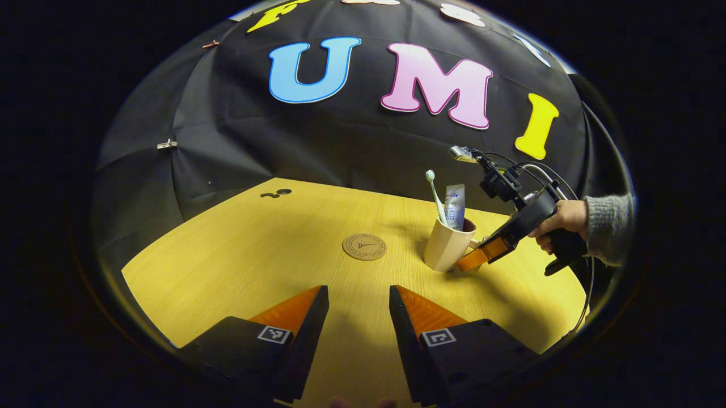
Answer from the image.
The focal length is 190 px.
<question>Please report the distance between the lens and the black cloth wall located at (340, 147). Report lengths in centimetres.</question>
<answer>57.1 cm</answer>
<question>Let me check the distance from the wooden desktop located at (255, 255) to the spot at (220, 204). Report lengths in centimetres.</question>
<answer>31.5 cm</answer>
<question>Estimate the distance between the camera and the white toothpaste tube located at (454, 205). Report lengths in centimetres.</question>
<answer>30.3 cm</answer>
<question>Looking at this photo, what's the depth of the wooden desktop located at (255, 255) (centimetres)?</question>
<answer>28.5 cm</answer>
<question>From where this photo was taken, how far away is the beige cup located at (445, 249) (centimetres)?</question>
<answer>28.4 cm</answer>
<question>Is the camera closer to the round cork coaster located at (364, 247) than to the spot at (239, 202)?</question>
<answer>yes</answer>
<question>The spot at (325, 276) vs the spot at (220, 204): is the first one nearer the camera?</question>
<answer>yes</answer>
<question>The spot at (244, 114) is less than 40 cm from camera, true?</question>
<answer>no</answer>
